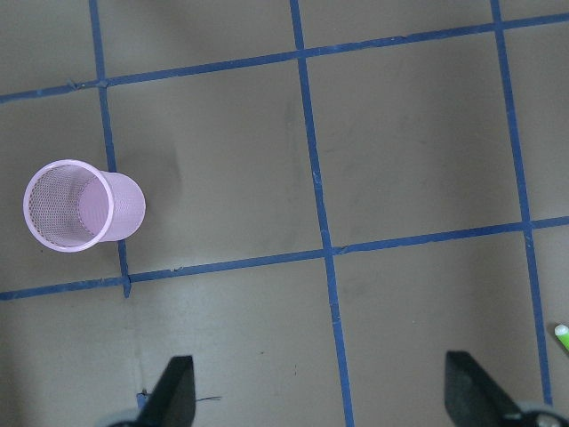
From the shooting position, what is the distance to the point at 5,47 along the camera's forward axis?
50.1 centimetres

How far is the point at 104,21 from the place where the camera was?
1.636ft

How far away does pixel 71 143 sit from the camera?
49.9 centimetres

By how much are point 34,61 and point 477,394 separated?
0.579m

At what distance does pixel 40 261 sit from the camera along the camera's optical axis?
49.9cm

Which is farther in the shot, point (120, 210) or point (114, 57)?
point (114, 57)

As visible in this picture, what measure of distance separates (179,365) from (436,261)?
413 mm

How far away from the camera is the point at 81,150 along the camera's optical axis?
1.636 ft

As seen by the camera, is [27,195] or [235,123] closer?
[27,195]

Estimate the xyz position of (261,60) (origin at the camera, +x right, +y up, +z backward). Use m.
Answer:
(-0.034, 0.180, -0.495)

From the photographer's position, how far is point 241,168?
0.495m

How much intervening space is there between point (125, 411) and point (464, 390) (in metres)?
0.486

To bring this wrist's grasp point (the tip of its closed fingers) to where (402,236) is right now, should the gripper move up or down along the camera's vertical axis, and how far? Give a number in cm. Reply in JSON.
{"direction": "up", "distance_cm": 2.9}

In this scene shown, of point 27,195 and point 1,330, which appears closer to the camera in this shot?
point 27,195

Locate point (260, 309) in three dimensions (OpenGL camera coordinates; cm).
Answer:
(-3.5, -11.9, -49.5)

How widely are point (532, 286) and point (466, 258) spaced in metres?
0.086

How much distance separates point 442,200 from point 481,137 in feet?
0.290

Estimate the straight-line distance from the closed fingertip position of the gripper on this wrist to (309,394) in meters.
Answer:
0.371

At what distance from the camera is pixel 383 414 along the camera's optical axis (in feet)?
1.615

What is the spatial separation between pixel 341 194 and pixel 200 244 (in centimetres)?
18.1

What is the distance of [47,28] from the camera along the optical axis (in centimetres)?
50.0

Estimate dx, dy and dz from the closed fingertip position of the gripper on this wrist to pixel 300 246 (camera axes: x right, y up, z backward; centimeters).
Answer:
(0.2, 1.7, -33.4)

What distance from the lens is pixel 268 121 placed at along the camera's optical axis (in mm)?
495

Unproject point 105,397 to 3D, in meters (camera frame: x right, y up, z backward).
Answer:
(-0.224, -0.227, -0.498)

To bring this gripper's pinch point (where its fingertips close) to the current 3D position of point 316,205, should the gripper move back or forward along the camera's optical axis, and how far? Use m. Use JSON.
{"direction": "forward", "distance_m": 0.334}
